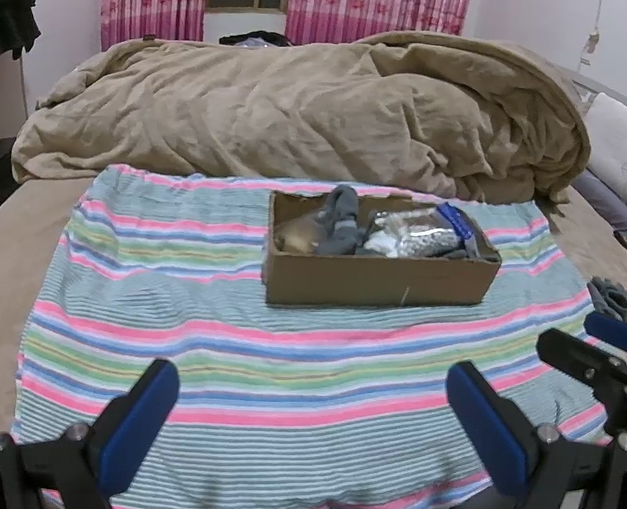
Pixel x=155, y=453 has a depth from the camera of 194 mm.
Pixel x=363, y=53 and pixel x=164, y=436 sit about 766 mm from each other.
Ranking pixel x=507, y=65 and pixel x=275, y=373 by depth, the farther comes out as pixel x=507, y=65.
